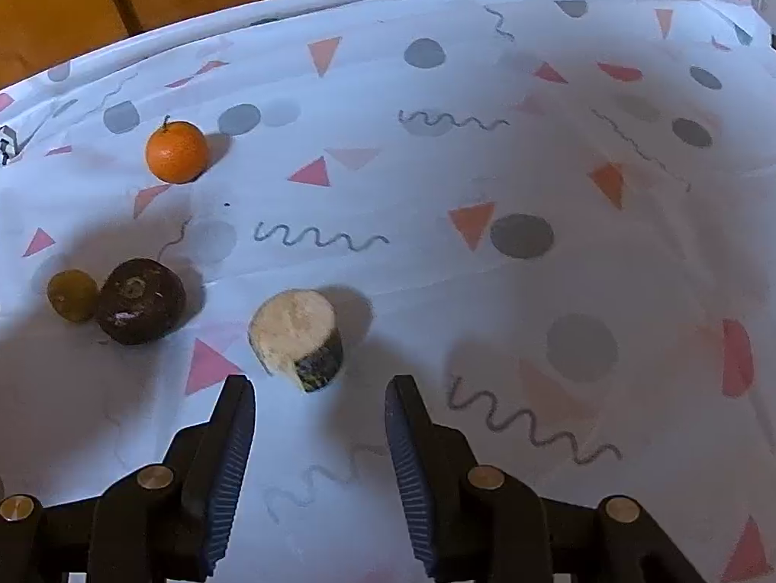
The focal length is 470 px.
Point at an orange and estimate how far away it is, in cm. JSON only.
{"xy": [176, 150], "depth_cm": 26.4}
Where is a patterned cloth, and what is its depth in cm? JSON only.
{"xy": [558, 189], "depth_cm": 21.8}
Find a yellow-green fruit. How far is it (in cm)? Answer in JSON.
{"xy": [72, 296], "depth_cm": 21.0}
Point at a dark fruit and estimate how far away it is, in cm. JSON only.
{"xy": [140, 299], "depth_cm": 19.4}
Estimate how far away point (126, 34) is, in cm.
42.2
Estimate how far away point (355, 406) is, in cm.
16.8
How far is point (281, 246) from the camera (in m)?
0.231
